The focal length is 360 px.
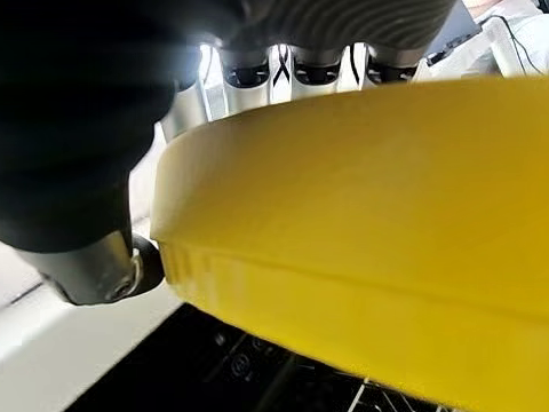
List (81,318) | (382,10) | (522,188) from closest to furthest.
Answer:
(522,188), (382,10), (81,318)

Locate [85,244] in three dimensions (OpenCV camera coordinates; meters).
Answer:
(-0.041, 0.008, 0.080)

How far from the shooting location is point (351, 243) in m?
0.066

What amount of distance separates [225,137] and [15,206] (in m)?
0.042

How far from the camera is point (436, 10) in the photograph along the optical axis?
3.12 inches

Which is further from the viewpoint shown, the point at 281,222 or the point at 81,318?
the point at 81,318

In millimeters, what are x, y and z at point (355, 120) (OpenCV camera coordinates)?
(15, -16, 67)

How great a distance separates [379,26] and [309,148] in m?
0.036

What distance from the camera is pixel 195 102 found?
11.9 centimetres

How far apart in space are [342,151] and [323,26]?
0.109ft

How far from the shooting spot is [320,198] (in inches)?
2.77

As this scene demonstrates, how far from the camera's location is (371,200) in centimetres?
6.7

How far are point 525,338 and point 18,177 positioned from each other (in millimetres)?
86

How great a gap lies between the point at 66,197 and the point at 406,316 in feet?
0.211

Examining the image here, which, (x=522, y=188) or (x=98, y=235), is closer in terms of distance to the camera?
(x=522, y=188)

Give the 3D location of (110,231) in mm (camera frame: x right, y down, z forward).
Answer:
(-37, 6, 82)

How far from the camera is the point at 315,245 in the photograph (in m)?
0.068

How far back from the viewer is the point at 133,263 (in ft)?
0.317

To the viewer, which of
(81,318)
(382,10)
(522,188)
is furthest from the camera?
(81,318)

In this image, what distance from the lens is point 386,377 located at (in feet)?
0.215

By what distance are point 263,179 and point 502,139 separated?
43 millimetres

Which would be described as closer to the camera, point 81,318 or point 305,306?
point 305,306

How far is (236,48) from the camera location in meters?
0.099
